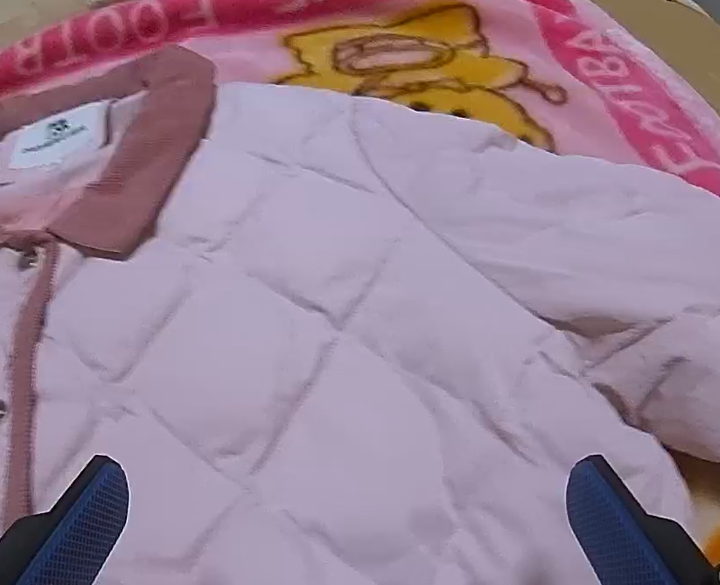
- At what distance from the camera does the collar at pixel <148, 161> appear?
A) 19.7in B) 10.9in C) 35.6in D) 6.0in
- B) 10.9in
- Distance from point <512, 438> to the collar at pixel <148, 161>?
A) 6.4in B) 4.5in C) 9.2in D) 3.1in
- C) 9.2in
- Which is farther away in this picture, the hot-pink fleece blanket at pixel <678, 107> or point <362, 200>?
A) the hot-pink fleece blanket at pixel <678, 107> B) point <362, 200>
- A) the hot-pink fleece blanket at pixel <678, 107>
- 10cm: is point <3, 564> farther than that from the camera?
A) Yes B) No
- B) No
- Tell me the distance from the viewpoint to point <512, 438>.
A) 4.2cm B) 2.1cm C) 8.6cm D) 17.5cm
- D) 17.5cm
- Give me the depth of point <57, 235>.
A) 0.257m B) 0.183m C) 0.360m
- A) 0.257m
